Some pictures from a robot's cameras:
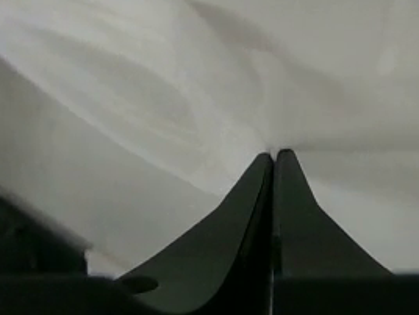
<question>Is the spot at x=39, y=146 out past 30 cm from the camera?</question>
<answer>Yes</answer>
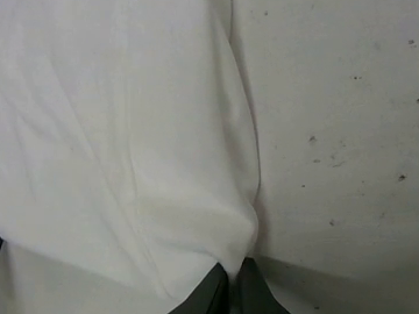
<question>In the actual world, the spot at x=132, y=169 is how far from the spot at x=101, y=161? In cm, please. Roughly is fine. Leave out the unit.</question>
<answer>3</answer>
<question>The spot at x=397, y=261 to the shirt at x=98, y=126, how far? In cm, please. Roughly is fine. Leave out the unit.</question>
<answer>15</answer>
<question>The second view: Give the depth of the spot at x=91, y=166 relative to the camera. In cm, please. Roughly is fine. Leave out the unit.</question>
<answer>23</answer>
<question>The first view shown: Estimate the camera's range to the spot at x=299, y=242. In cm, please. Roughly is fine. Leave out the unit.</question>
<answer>9</answer>
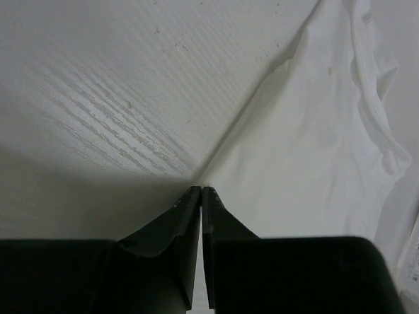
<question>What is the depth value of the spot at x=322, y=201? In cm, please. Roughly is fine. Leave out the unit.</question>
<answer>27</answer>
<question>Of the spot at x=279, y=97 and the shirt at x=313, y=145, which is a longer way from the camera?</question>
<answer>shirt at x=313, y=145</answer>
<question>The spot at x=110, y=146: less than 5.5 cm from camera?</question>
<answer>No</answer>
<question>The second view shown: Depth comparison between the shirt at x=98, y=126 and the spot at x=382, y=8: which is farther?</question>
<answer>shirt at x=98, y=126</answer>
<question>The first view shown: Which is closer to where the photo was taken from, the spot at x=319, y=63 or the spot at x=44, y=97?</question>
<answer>spot at x=319, y=63</answer>
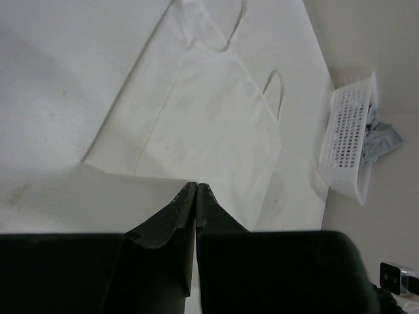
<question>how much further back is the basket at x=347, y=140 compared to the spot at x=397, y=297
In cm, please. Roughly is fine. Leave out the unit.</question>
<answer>31</answer>
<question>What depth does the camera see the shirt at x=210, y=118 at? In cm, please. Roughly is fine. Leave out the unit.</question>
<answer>34</answer>
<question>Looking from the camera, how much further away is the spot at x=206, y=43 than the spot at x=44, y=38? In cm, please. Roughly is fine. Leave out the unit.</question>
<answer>14</answer>
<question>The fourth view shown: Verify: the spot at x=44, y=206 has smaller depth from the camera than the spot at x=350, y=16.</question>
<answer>Yes</answer>
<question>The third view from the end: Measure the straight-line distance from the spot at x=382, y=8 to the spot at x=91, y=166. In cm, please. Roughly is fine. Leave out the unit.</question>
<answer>16</answer>
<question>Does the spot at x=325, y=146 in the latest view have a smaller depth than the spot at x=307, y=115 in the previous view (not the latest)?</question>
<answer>No</answer>
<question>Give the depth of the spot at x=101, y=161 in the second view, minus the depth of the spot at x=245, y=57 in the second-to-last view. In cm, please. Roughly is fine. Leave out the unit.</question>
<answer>6</answer>
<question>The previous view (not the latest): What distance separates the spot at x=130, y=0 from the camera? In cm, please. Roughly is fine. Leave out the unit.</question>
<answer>11</answer>
